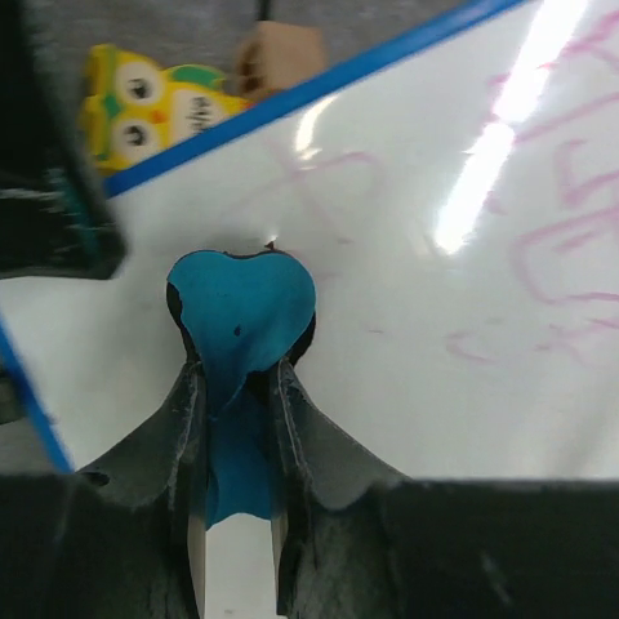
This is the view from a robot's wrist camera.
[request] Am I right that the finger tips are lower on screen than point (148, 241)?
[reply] Yes.
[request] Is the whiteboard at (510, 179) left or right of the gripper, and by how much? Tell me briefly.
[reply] 7 cm right, roughly.
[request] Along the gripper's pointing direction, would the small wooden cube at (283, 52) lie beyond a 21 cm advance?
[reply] no
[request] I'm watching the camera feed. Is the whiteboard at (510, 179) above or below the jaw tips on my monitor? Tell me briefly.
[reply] The whiteboard at (510, 179) appears above the jaw tips in the picture.
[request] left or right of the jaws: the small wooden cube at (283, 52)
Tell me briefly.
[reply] Hmm, right.
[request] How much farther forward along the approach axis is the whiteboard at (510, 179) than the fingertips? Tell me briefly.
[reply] 3 cm forward.
